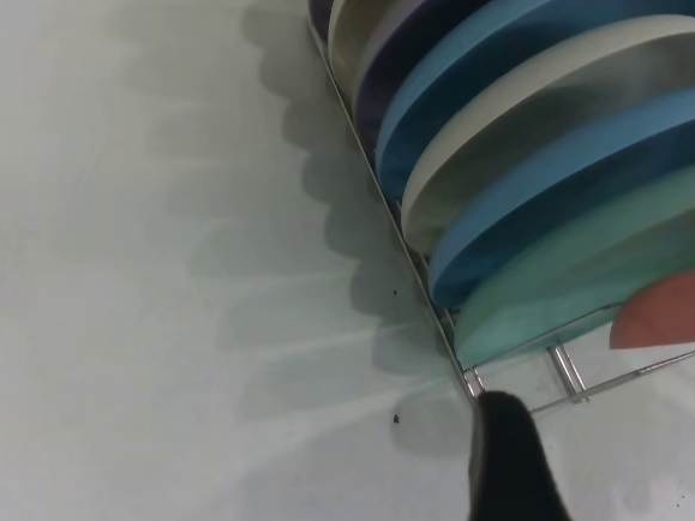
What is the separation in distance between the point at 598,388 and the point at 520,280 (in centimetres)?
20.4

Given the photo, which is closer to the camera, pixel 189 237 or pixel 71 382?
pixel 71 382

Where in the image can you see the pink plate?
[682, 311]

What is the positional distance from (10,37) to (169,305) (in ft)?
0.530

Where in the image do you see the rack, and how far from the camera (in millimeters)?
(382, 198), 467 millimeters

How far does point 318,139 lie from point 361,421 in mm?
181

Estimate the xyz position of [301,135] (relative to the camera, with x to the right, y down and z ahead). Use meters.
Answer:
(-0.028, -0.078, 0.461)

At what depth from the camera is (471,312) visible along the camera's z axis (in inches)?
14.25

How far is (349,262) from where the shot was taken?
435 millimetres

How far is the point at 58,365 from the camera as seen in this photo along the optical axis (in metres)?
0.324

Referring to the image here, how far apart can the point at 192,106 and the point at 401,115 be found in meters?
0.129

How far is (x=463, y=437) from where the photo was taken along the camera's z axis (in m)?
0.421

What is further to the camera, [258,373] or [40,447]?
[258,373]

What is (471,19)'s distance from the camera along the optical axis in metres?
0.339

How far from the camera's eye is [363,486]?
0.375 m

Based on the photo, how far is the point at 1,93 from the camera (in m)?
0.368

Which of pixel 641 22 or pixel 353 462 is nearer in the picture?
pixel 641 22

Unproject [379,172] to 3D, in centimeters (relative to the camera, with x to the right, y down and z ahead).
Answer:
(1.8, -5.0, 41.4)

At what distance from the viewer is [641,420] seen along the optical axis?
506 mm
